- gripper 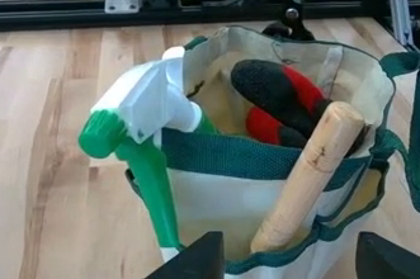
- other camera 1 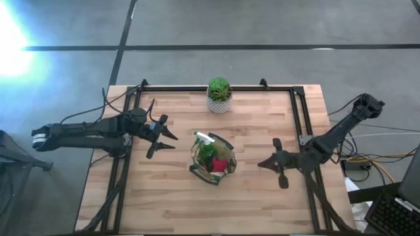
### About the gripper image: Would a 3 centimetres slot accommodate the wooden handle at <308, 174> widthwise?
Yes

